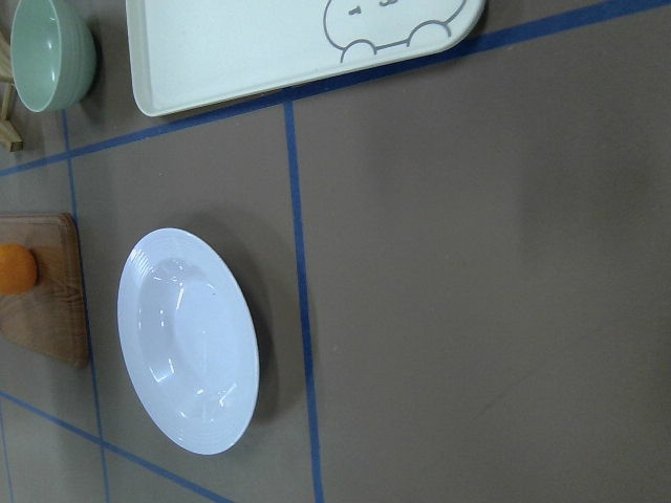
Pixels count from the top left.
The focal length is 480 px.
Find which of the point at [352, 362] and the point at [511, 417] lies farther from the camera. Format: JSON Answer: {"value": "point at [352, 362]"}
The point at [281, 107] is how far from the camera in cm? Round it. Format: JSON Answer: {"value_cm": 40}
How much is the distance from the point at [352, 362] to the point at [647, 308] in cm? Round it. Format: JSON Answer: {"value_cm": 21}
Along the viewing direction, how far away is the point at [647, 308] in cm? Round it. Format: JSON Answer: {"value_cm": 26}
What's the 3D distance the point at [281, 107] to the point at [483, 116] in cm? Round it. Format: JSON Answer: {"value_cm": 18}
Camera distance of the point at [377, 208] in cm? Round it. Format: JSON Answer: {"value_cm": 36}
